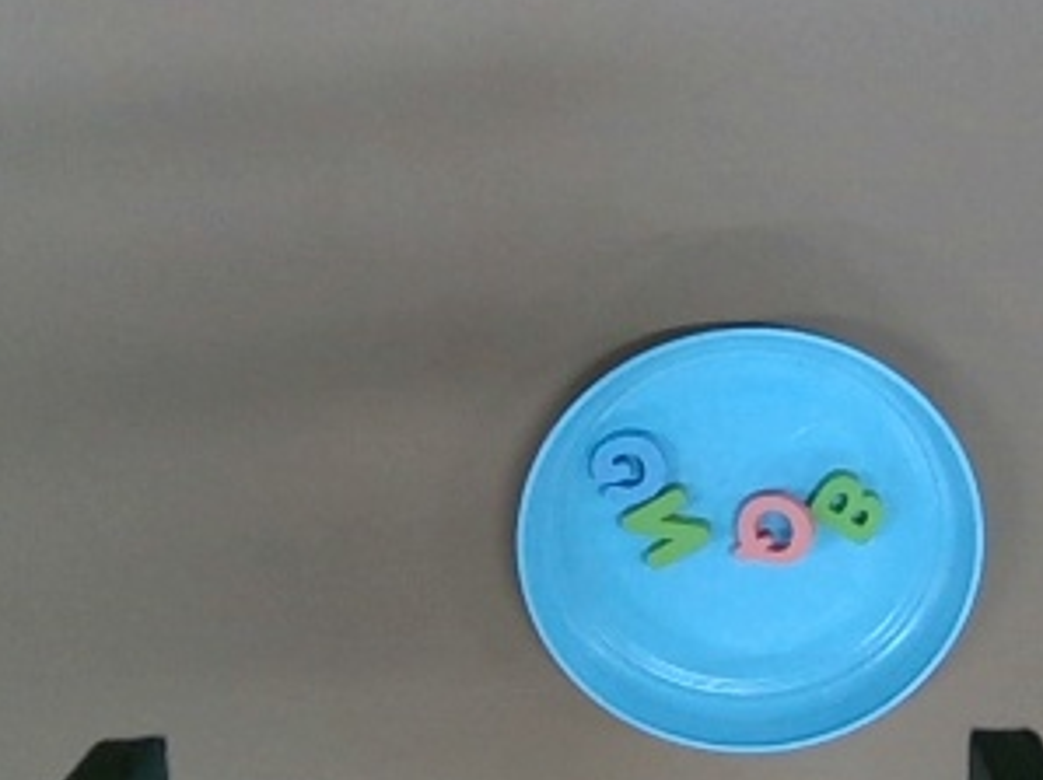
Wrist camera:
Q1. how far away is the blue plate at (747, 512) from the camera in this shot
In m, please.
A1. Roughly 0.590m.

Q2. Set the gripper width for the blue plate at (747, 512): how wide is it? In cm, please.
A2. Roughly 19.8cm.

